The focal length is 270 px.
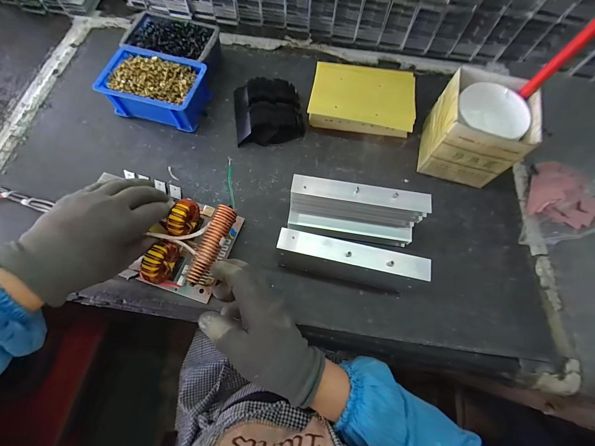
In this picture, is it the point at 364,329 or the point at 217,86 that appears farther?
the point at 217,86

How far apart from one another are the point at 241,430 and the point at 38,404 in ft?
2.91

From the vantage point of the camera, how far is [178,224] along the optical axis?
337 millimetres

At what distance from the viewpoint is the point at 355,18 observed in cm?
52.6

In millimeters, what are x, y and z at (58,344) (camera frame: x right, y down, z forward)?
(-740, 377, 833)

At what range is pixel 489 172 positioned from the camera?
1.339 feet

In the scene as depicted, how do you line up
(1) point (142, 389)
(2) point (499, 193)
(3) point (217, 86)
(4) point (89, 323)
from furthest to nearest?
(1) point (142, 389) → (4) point (89, 323) → (3) point (217, 86) → (2) point (499, 193)

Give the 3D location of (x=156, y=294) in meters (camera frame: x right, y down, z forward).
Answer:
(-0.183, 0.093, 0.349)

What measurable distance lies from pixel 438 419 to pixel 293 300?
203mm

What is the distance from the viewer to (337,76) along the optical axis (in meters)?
0.45

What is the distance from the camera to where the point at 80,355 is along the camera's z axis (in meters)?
0.84

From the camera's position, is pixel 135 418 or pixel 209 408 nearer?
pixel 209 408

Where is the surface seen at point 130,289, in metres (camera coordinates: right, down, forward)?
(-0.218, 0.087, 0.353)

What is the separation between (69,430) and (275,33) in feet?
4.00

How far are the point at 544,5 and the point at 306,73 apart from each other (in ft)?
1.45

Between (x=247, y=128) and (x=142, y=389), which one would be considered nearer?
(x=247, y=128)

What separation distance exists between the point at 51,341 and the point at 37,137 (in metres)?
0.72

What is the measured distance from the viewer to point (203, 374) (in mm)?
436

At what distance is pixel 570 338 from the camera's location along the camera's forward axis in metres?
0.36

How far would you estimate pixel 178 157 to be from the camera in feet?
1.43

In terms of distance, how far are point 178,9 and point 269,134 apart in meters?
0.39

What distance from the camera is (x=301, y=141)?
45.6 cm

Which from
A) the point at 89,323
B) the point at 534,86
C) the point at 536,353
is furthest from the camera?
the point at 89,323
